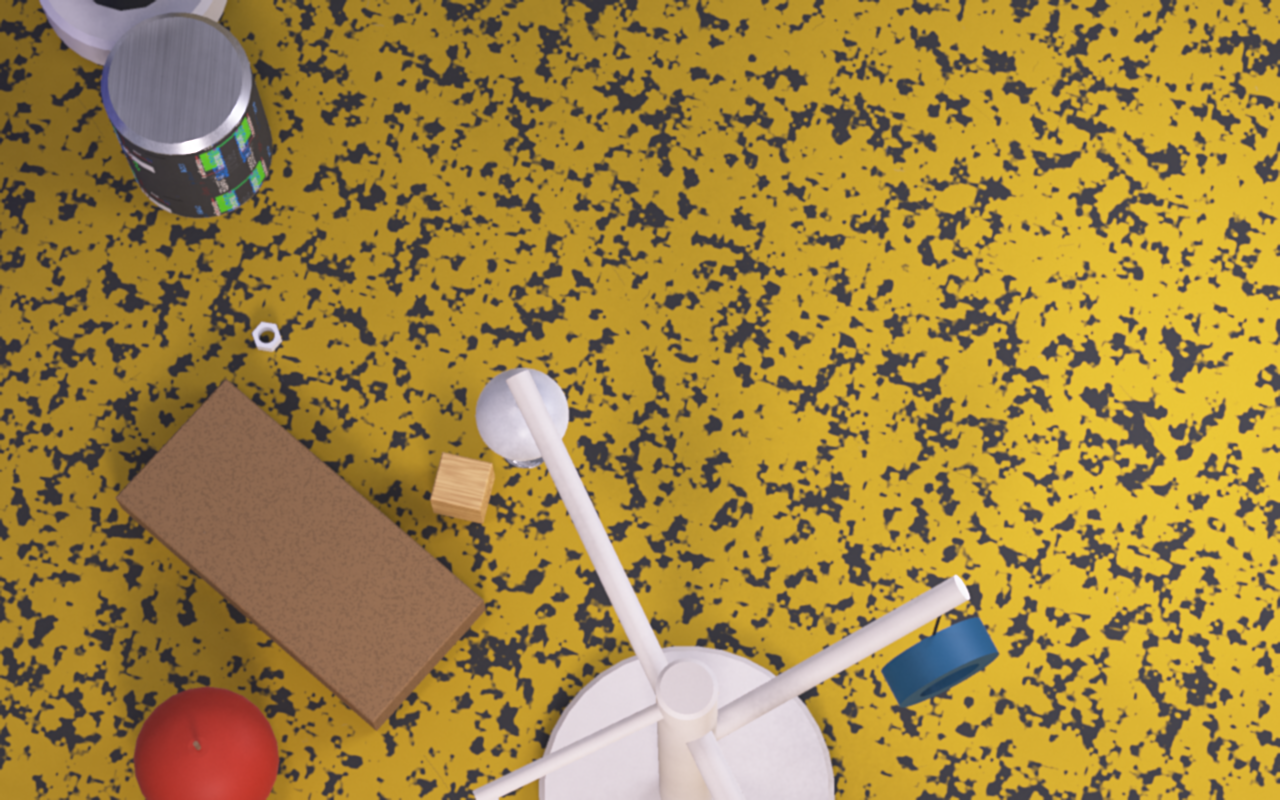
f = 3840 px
- Find the depth of the box seen at column 301, row 554. (in cm)
- Approximately 191 centimetres
- Estimate how far from the lens the bulb seen at column 509, row 420 is. (in cm)
- Approximately 176 centimetres
- What's the distance to the can seen at column 188, row 114 from the camera position, in cm?
- Approximately 188 centimetres
- Report the depth value at point column 395, row 635. (in cm)
- Approximately 189 centimetres
